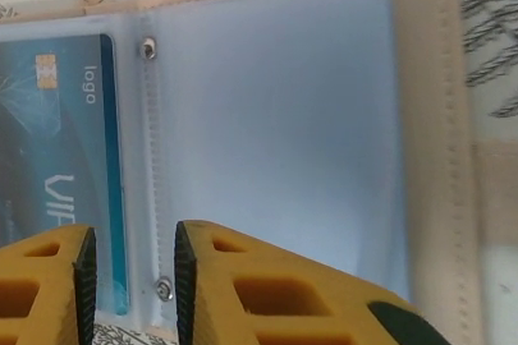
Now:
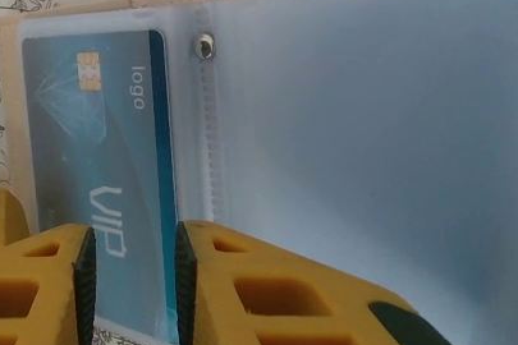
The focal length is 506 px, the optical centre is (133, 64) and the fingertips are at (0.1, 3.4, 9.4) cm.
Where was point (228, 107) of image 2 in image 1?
[167, 101]
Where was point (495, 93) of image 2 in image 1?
[370, 84]
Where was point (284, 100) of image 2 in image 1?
[214, 93]
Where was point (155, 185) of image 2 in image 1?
[104, 171]
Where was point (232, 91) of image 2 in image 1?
[170, 86]
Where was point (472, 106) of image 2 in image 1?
[354, 95]
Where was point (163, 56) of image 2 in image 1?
[112, 57]
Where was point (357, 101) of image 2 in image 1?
[271, 92]
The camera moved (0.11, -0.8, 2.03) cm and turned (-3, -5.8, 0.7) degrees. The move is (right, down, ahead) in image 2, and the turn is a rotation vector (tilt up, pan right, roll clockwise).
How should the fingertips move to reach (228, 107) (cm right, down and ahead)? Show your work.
Same point in image 1: (167, 101)
Lens distortion: small
Corrected for the turn = (167, 101) rotated by (3, 5.8, -0.7) degrees = (219, 74)
Parallax in y = 74 - 107 = -33 px
Pixels from centre = 74 - 64 = 10 px
Depth = (focal length * move down - pixels from centre * move ahead) / parallax = (506 * (-0.8) - 10 * 2.03) / (-33) = (-404.8 - 20.3) / (-33) = -425.1 / (-33) = 12.9 cm
Right of the camera = (x - centre x) * depth / focal length = (228 - 133) * 12.9 / 506 = 2.4 cm
Down from the camera = (y - centre y) * depth / focal length = (107 - 64) * 12.9 / 506 = 1.1 cm
Offset = (right, down, depth) - fingertips = (2.4, 1.1, 12.9) - (0.1, 3.4, 9.4) = (2.3, -2.3, 3.5) cm
Between the fingers? no
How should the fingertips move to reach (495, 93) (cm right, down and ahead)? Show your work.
Same point in image 1: (370, 84)
Lens distortion: small
Corrected for the turn = (370, 84) rotated by (3, 5.8, -0.7) degrees = (436, 54)
Parallax in x = 436 - 495 = -59 px
Pixels from centre = 436 - 133 = 303 px
Depth = (focal length * move right - pixels from centre * move ahead) / parallax = (506 * 0.11 - 303 * 2.03) / (-59) = (55.66 - 615.09) / (-59) = -559.43 / (-59) = 9.5 cm
Right of the camera = (x - centre x) * depth / focal length = (495 - 133) * 9.5 / 506 = 6.8 cm
Down from the camera = (y - centre y) * depth / focal length = (93 - 64) * 9.5 / 506 = 0.5 cm
Offset = (right, down, depth) - fingertips = (6.8, 0.5, 9.5) - (0.1, 3.4, 9.4) = (6.7, -2.9, 0.1) cm
Between the fingers? no
